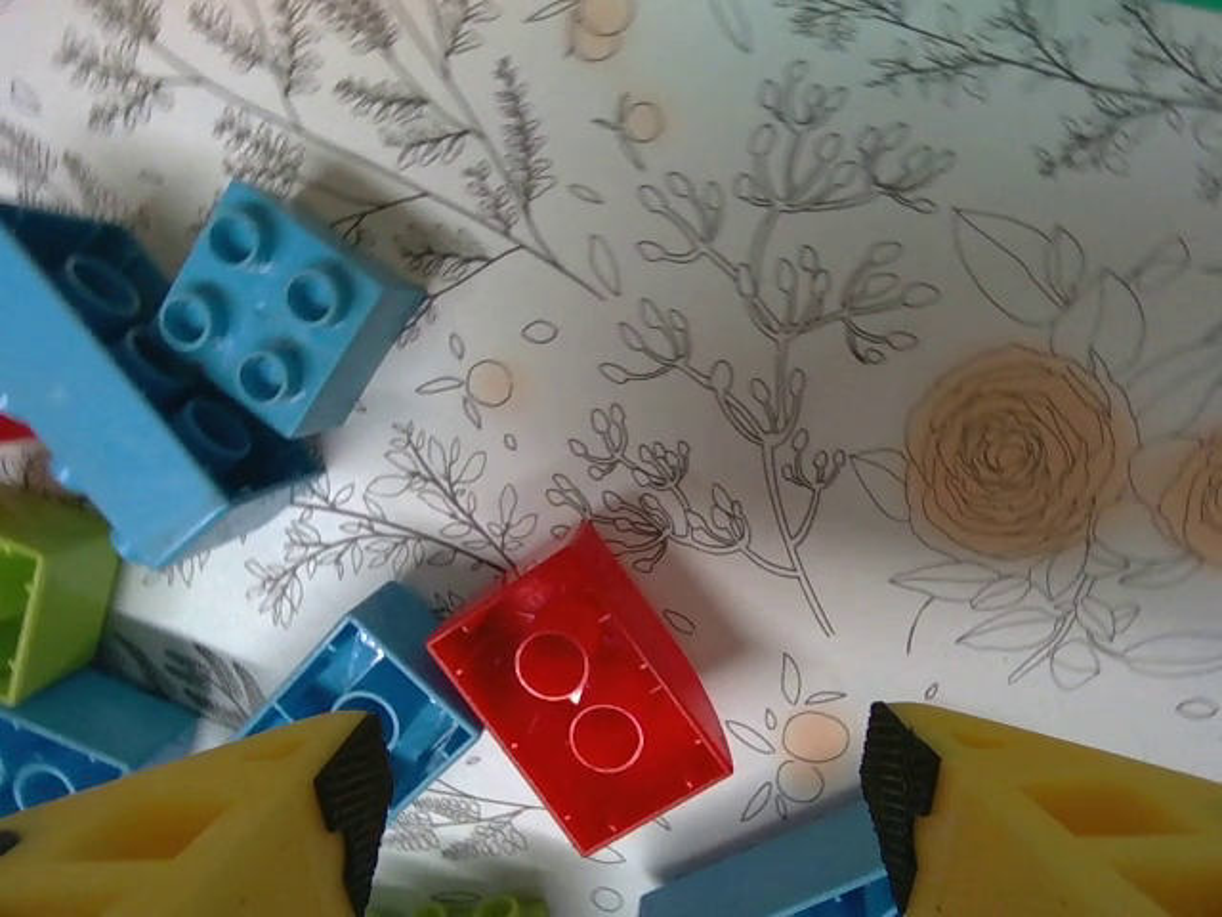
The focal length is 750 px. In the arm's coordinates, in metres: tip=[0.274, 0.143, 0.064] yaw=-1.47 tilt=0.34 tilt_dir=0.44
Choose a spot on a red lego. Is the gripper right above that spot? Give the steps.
Red lego: at (566, 663)
Where the gripper would land: (646, 644)
Error right in the picture ≈ -0.013 m
Error up in the picture ≈ -0.004 m
Picture right, in the arm's axes = (cos(yaw), sin(yaw)) = (cos(-1.47), sin(-1.47)) = (0.101, -0.995)
Picture up, in the arm's axes = (-sin(yaw), cos(yaw)) = (0.995, 0.101)
Move = error right × picture right + error up × picture up = -0.013 × (0.101, -0.995) + (-0.004) × (0.995, 0.101) = (-0.005, 0.013) m
Target = tip + move = (0.274, 0.143) + (-0.005, 0.013) = (0.269, 0.156) m
Distance to move = √((-0.005)² + 0.013²) = 0.014 m
Lined up (within 0.02 m)? 0.014 < 0.02, so yes
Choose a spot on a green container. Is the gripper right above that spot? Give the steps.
Green container: at (58, 554)
Where the gripper would land: (646, 644)
Error right in the picture ≈ -0.108 m
Error up in the picture ≈ 0.014 m
Picture right, in the arm's axes = (cos(yaw), sin(yaw)) = (cos(-1.47), sin(-1.47)) = (0.101, -0.995)
Picture up, in the arm's axes = (-sin(yaw), cos(yaw)) = (0.995, 0.101)
Move = error right × picture right + error up × picture up = -0.108 × (0.101, -0.995) + 0.014 × (0.995, 0.101) = (0.003, 0.109) m
Target = tip + move = (0.274, 0.143) + (0.003, 0.109) = (0.277, 0.252) m
Distance to move = √(0.003² + 0.109²) = 0.109 m
Lined up (within 0.02 m)? 0.109 ≥ 0.02, so no
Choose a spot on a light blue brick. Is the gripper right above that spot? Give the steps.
Light blue brick: at (291, 319)
Where the gripper would land: (646, 644)
Error right in the picture ≈ -0.057 m
Error up in the picture ≈ 0.055 m
Picture right, in the arm's axes = (cos(yaw), sin(yaw)) = (cos(-1.47), sin(-1.47)) = (0.101, -0.995)
Picture up, in the arm's axes = (-sin(yaw), cos(yaw)) = (0.995, 0.101)
Move = error right × picture right + error up × picture up = -0.057 × (0.101, -0.995) + 0.055 × (0.995, 0.101) = (0.049, 0.062) m
Target = tip + move = (0.274, 0.143) + (0.049, 0.062) = (0.323, 0.205) m
Distance to move = √(0.049² + 0.062²) = 0.079 m
Lined up (within 0.02 m)? 0.079 ≥ 0.02, so no
